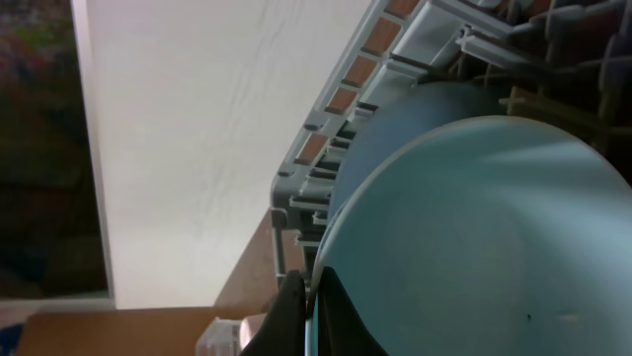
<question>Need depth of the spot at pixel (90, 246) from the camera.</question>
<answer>Around 97.7 cm.</answer>
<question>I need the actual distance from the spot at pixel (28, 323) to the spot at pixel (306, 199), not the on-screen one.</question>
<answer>Around 121.3 cm.</answer>
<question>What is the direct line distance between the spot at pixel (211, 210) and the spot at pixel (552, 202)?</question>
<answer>Around 72.3 cm.</answer>
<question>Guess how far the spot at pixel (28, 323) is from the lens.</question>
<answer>Around 106.9 cm.</answer>
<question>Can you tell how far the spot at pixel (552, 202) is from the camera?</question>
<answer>Around 12.3 cm.</answer>
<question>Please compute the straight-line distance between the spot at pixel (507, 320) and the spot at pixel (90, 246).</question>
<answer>Around 115.0 cm.</answer>
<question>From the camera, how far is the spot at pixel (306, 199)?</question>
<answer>Around 46.9 cm.</answer>
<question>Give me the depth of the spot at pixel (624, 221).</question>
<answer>Around 11.4 cm.</answer>
